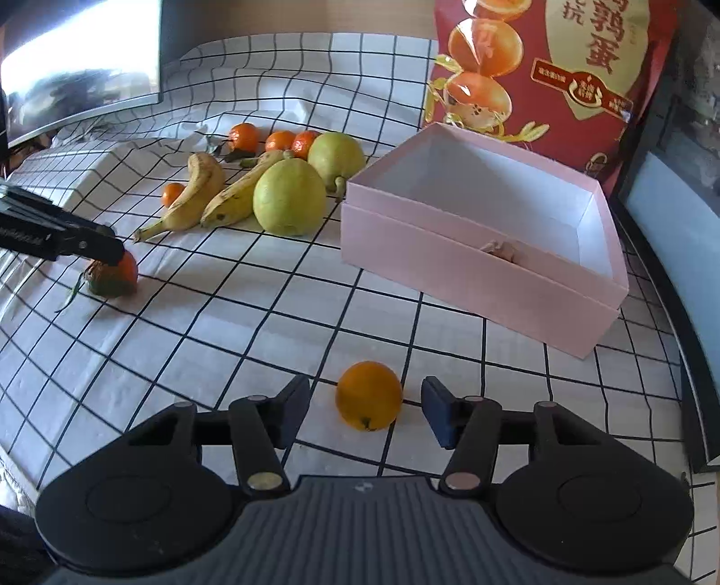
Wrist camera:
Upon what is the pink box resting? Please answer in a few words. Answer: A white cloth with black grid lines
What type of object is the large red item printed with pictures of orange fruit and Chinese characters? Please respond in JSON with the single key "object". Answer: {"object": "bag"}
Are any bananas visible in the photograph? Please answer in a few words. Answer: Yes, they are visible.
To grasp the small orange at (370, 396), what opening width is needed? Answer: About 0.032 m, judging by the image.
